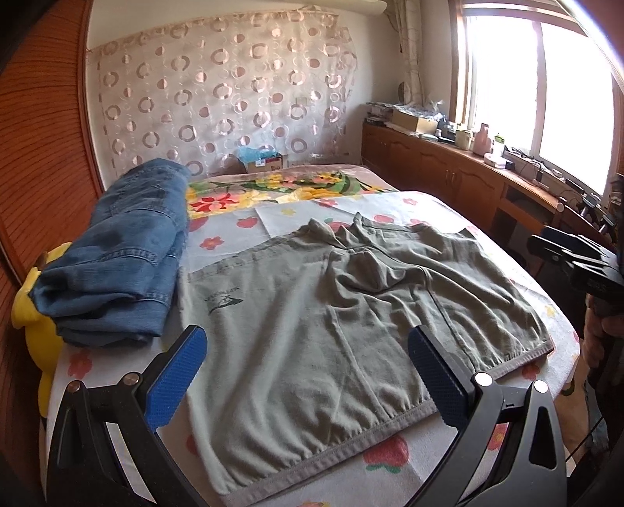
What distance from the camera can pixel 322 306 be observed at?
228 mm

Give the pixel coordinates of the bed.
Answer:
(390, 460)

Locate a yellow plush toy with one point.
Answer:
(29, 312)

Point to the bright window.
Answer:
(546, 85)

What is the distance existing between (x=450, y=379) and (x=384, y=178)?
2.194 meters

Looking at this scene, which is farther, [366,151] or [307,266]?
[366,151]

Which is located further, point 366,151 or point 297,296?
point 366,151

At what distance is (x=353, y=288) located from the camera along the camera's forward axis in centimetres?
24.4

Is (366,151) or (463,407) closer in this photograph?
(463,407)

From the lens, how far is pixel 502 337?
0.180 metres

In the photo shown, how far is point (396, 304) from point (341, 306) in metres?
0.056

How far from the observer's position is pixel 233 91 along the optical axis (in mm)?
1483

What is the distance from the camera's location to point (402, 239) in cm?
31.6

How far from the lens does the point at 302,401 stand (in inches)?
6.13

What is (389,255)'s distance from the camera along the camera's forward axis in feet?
0.928

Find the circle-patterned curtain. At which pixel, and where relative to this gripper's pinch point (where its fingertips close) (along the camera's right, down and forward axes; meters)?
(222, 101), offset (-0.660, -1.309, 1.371)

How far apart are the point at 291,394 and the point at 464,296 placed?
0.204 m

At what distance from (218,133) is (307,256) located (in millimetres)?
1856

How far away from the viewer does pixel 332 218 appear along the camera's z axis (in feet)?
1.244

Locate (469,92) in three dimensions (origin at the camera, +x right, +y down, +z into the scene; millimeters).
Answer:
(1313, -1378, 1224)

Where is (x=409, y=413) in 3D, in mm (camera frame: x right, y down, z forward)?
(75, 109, 140)

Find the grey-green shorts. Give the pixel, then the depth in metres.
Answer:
(332,332), 0.205 metres
